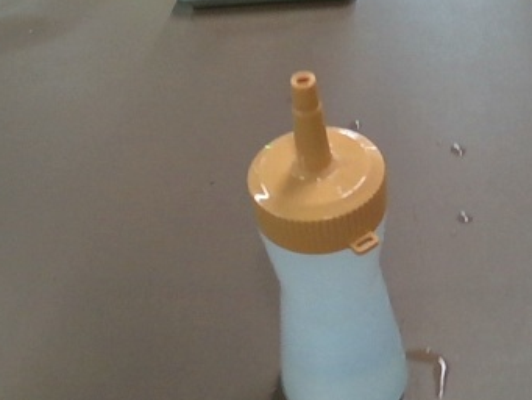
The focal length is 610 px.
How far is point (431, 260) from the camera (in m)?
0.393
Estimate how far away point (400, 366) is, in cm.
32.0
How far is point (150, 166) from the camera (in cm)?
49.4
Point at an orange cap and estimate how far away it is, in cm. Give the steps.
Location: (317, 178)
Endpoints: (317, 89), (317, 253)
Size in pixels = 253 − 89 = 164 px
Actual size ≈ 6.1 cm
Depth = focal length × actual size / size in pixels = 610 × 6.1 / 164 = 22.7 cm
